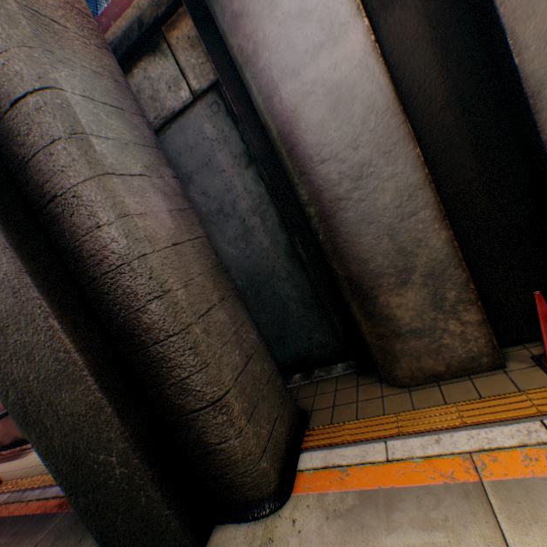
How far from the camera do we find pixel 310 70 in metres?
2.94

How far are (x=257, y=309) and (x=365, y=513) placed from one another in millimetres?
3083

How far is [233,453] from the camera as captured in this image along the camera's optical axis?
282cm

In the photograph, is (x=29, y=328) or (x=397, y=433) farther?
(x=397, y=433)

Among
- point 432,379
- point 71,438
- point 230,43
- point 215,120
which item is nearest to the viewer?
point 71,438

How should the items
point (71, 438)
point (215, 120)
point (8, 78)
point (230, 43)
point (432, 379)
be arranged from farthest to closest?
point (215, 120) → point (432, 379) → point (230, 43) → point (71, 438) → point (8, 78)

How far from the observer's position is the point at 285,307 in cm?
475

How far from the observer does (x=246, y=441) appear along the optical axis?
285 cm

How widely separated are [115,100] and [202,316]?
254cm

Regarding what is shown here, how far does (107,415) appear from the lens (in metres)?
2.55

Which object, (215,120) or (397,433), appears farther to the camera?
(215,120)

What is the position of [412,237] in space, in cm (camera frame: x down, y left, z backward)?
(-39, -154, -309)

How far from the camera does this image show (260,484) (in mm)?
2875

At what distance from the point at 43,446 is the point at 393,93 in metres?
5.28

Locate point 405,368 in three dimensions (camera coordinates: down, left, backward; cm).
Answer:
(121, -167, -353)

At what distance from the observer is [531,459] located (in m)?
2.25

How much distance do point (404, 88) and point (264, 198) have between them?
7.23 ft

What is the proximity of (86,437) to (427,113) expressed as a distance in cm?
492

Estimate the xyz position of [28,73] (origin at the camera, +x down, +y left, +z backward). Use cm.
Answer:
(-169, 207, -234)

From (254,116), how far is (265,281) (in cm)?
245

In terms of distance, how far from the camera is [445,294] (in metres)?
3.15

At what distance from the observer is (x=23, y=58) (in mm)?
2328

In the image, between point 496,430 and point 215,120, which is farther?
point 215,120
